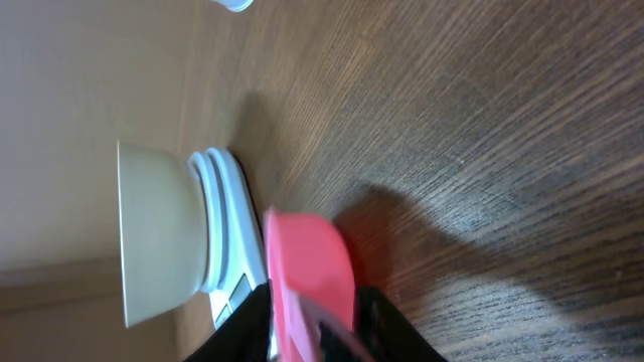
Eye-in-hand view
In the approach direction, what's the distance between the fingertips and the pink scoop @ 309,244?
45 mm
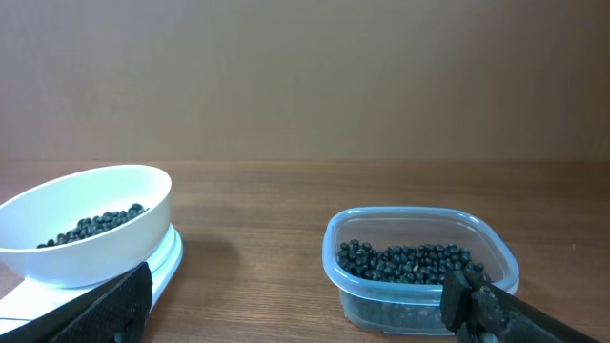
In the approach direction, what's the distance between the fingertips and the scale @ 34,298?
149 mm
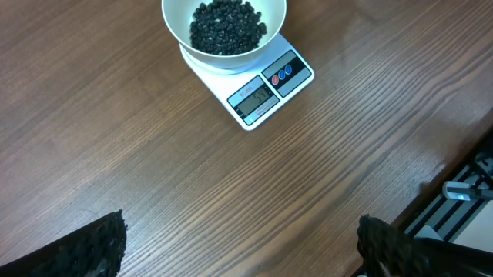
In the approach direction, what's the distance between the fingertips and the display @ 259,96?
313 mm
